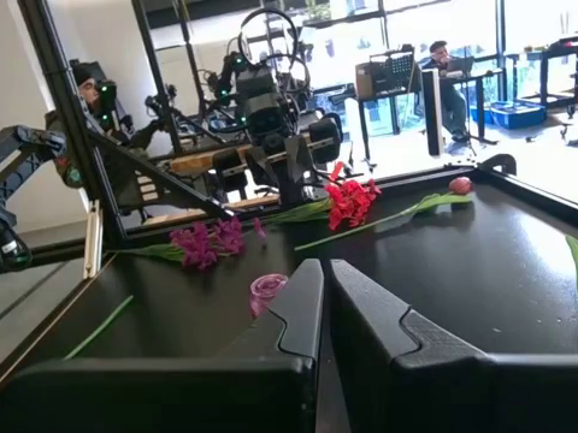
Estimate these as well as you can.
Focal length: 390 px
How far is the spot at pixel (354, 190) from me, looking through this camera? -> 66.6 centimetres.
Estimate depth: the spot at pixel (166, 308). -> 52.3 centimetres.
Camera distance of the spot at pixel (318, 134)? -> 56.3 centimetres.
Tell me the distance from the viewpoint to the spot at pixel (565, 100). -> 352.8 centimetres.
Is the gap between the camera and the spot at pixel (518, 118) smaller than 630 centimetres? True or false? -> True.
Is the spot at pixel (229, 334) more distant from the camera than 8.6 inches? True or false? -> True.
